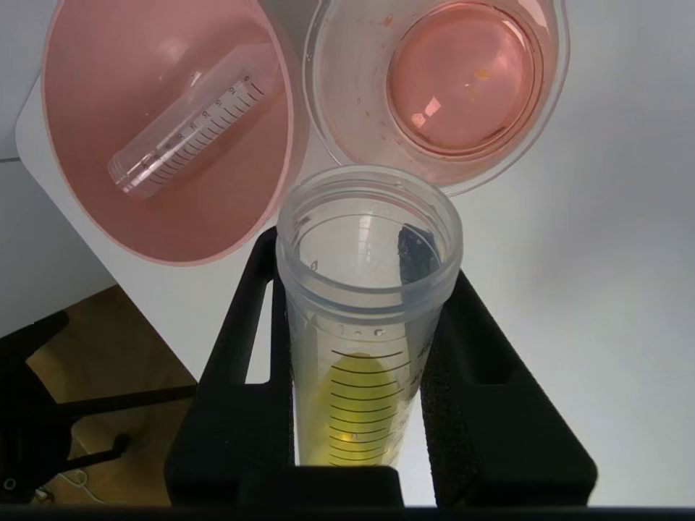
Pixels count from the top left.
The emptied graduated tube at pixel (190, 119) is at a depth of 10 inches.
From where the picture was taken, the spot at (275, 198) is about 8 inches away.
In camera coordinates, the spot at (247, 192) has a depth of 11 inches.
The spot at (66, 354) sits 68 inches from the camera.
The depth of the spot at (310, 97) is 11 inches.
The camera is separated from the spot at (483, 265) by 11 inches.
